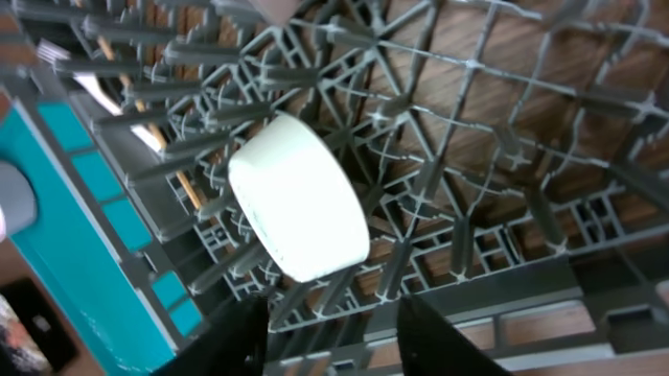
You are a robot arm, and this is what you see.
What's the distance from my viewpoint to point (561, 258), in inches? 9.7
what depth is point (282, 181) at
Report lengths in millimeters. 211
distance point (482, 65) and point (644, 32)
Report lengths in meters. 0.084
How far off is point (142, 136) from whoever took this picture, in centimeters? 34.9
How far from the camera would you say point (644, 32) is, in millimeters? 187
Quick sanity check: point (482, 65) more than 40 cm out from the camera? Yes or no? No
